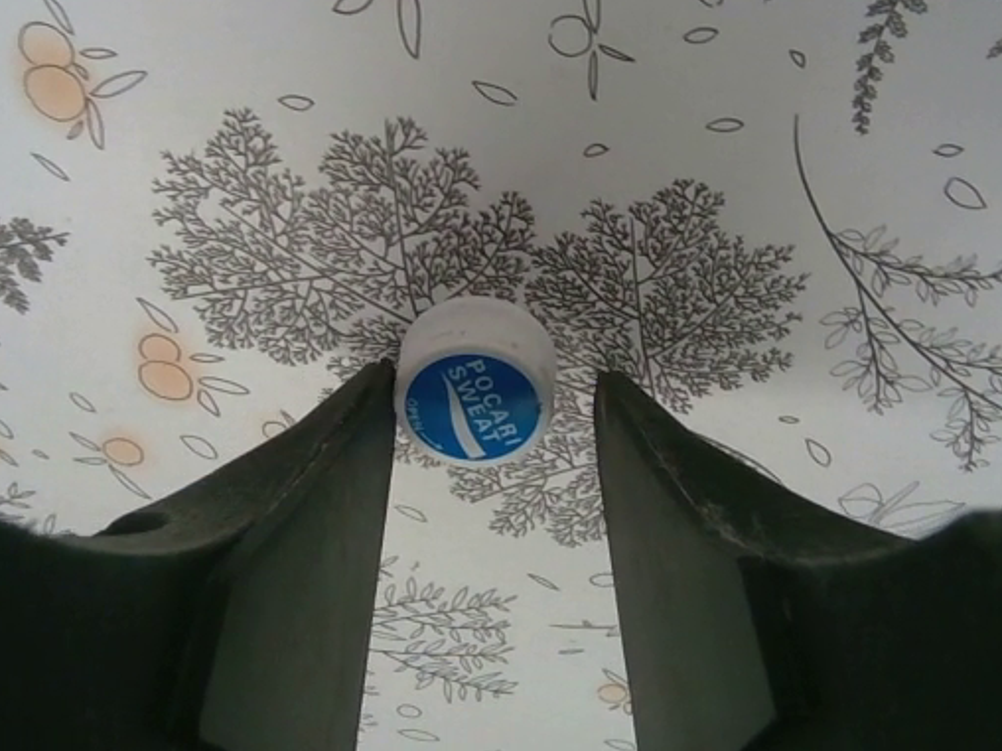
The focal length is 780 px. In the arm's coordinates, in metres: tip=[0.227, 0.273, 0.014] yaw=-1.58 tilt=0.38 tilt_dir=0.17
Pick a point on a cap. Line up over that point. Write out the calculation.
Cap: at (476, 381)
Going straight down, the gripper lands at: (493, 382)
Gap right in the picture ~ -0.002 m
Gap up in the picture ~ 0.007 m
Picture right, in the arm's axes = (cos(yaw), sin(yaw)) = (cos(-1.58), sin(-1.58)) = (-0.009, -1.000)
Picture up, in the arm's axes = (-sin(yaw), cos(yaw)) = (1.000, -0.009)
Move = gap right * picture right + gap up * picture up = -0.002 * (-0.009, -1.000) + 0.007 * (1.000, -0.009) = (0.007, 0.002) m
Target = tip + move = (0.227, 0.273) + (0.007, 0.002) = (0.234, 0.275) m
Distance to move = sqrt(0.007**2 + 0.002**2) = 0.007 m
Already lined up (within 0.02 m)? 0.007 < 0.02, so yes
